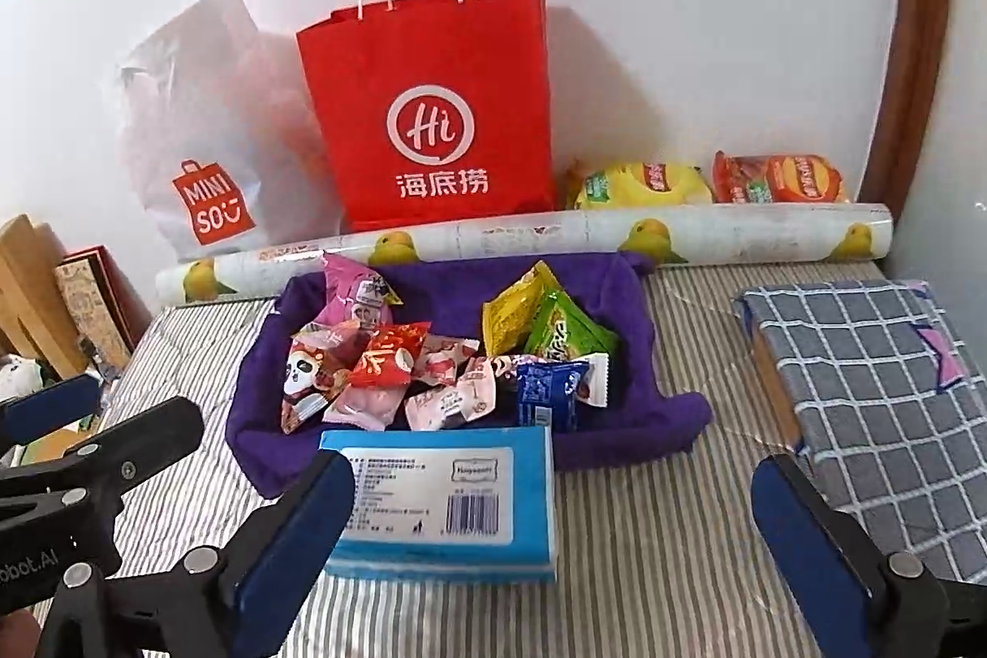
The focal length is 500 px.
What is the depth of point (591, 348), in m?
0.38
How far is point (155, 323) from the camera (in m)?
0.48
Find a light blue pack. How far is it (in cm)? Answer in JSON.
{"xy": [446, 506], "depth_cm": 26.8}
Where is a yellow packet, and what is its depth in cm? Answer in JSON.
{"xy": [510, 315], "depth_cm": 40.9}
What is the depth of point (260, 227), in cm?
46.1
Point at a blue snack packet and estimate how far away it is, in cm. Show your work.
Position in the image: (545, 385)
Edge pixels: (517, 397), (575, 396)
Size in pixels = sqrt((575 - 517)^2 + (397 - 396)^2) = 58 px
Real size: about 4.2 cm
Distance from the camera = focal length * real size / size in pixels = 500 * 4.2 / 58 = 36.2 cm
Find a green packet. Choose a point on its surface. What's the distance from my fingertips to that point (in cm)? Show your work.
Where the fingertips would meet: pixel (558, 453), depth: about 12.9 cm
Green packet: pixel (564, 333), depth: about 37.9 cm
Ahead = object depth - fingertip depth = 37.9 - 12.9 = 25.0 cm
Right of the fingertips: about 0.7 cm
Down from the fingertips: about -2.3 cm
Total distance = sqrt(ahead^2 + right^2 + down^2) = sqrt(25.0^2 + 0.7^2 + (-2.3)^2) = 25.1 cm
